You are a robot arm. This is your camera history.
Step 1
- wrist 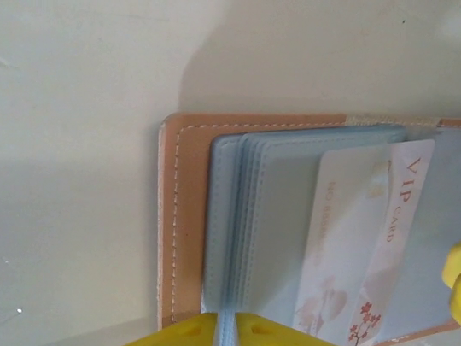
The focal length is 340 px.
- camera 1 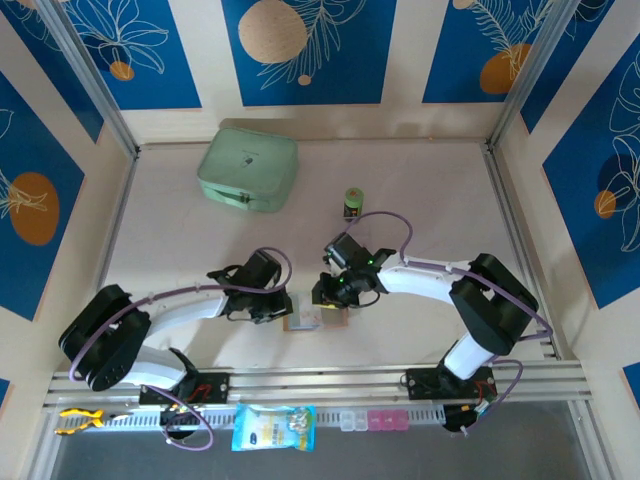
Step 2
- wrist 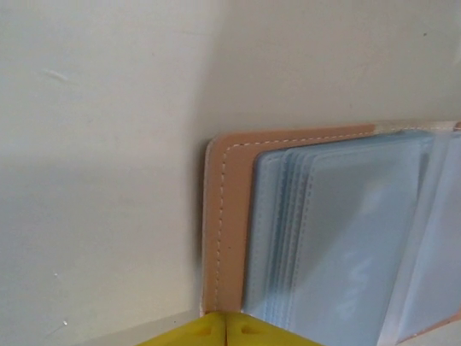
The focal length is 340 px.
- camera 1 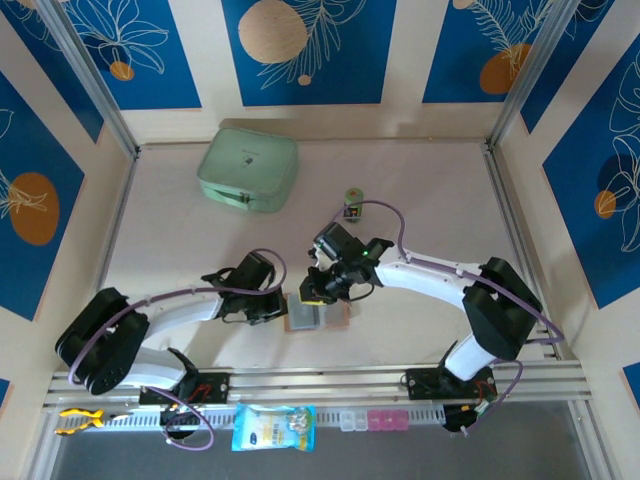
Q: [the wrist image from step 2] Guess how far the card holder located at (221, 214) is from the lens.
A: 82 millimeters
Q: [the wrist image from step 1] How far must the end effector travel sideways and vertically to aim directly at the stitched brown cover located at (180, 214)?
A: 11 millimeters to the left and 34 millimeters up
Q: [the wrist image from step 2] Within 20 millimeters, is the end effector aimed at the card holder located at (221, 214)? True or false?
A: False
